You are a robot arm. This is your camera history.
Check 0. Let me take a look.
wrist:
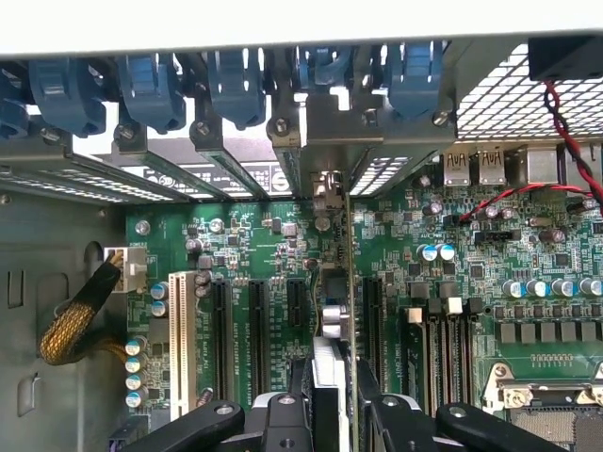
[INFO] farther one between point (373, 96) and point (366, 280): point (366, 280)
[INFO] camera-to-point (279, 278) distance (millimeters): 204
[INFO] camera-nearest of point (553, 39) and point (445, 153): point (553, 39)
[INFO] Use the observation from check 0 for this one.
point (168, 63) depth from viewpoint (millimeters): 83
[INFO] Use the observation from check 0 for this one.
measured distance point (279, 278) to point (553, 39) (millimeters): 160
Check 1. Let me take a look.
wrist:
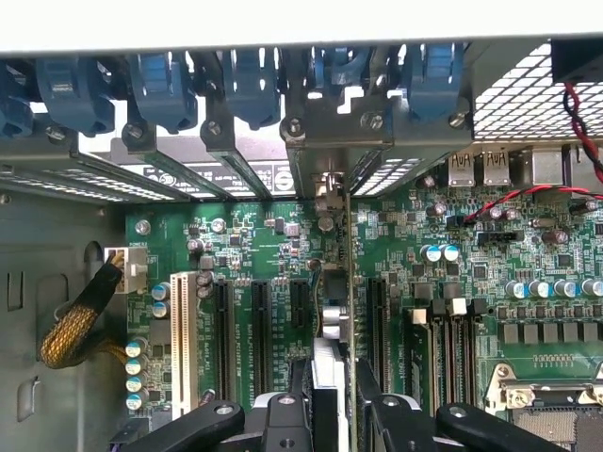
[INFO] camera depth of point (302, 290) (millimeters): 196
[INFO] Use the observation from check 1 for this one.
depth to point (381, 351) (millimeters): 198
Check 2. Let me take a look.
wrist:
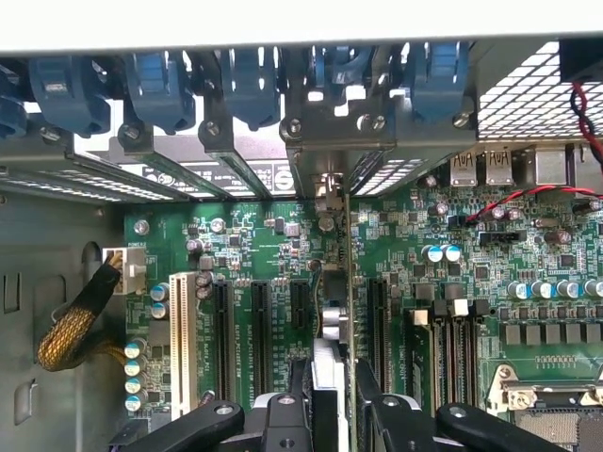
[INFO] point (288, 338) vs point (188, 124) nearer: point (188, 124)
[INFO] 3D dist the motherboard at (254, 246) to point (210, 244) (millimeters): 24
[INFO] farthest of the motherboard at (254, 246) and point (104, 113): motherboard at (254, 246)
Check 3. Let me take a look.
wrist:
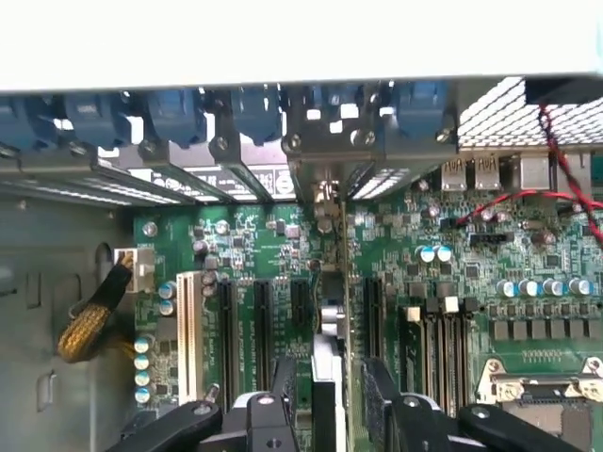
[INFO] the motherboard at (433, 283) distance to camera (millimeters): 210
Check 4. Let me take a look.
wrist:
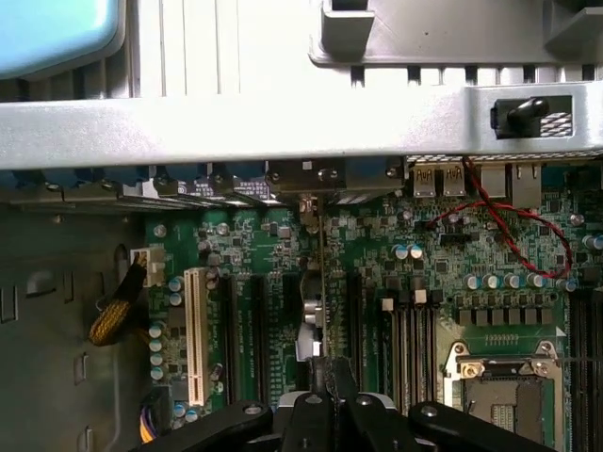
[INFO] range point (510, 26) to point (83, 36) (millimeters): 279
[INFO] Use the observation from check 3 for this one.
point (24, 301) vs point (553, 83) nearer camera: point (553, 83)
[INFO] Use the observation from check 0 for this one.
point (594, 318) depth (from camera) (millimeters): 197
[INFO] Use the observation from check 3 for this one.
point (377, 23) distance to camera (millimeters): 61
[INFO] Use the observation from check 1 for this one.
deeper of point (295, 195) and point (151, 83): point (295, 195)
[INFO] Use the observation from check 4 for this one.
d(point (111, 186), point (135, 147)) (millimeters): 51
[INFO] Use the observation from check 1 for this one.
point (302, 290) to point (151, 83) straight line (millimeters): 137
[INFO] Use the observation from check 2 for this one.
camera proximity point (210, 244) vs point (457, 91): point (457, 91)
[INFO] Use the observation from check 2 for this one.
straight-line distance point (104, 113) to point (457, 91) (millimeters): 80
